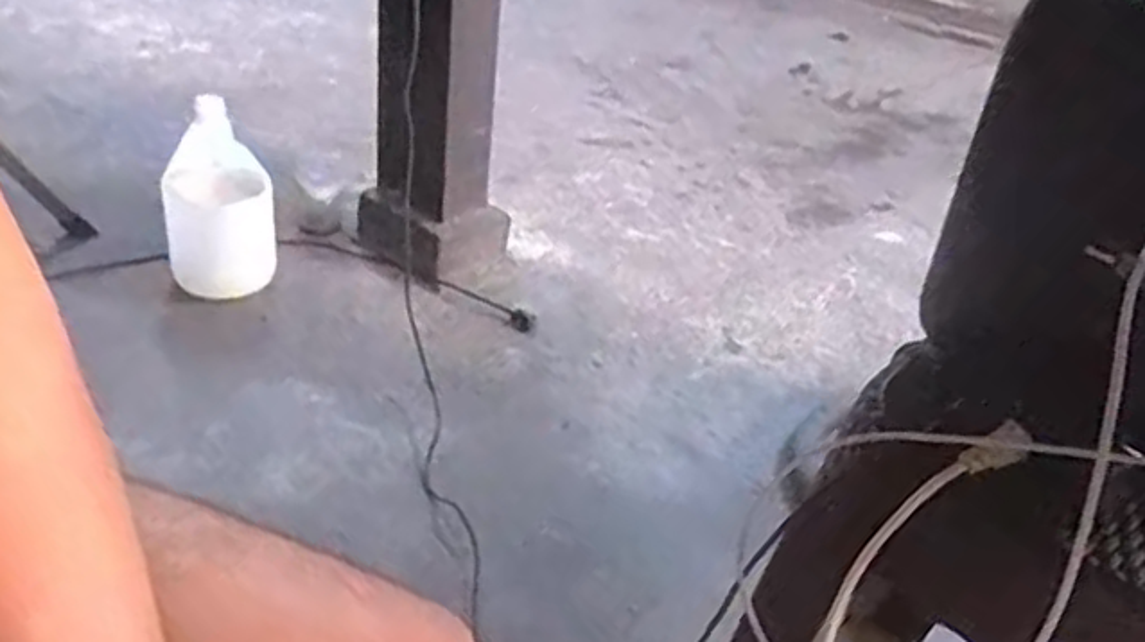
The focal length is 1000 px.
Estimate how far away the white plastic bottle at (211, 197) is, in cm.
154.3
